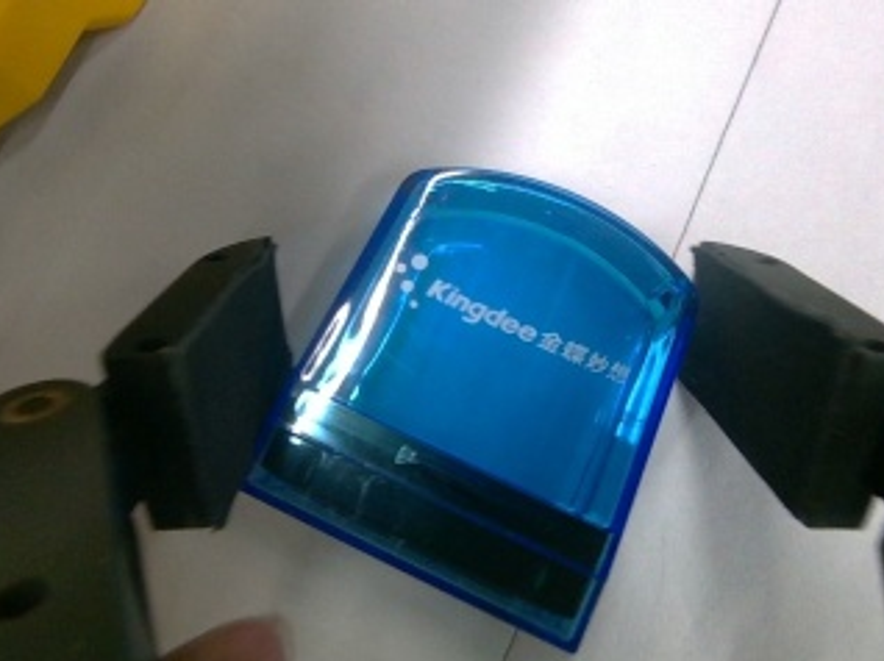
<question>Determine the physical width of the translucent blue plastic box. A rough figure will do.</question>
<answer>about 5 cm</answer>
